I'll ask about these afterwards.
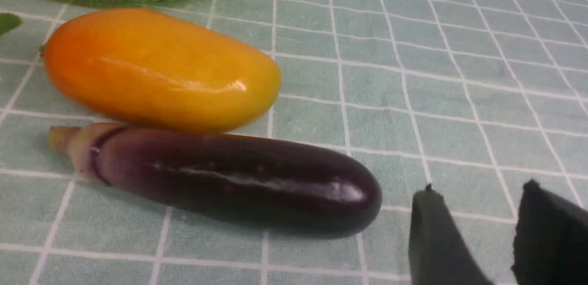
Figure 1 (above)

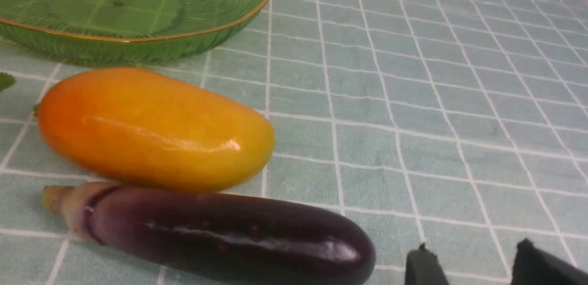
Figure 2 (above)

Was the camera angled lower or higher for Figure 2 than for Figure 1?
higher

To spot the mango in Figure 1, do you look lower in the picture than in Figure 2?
no

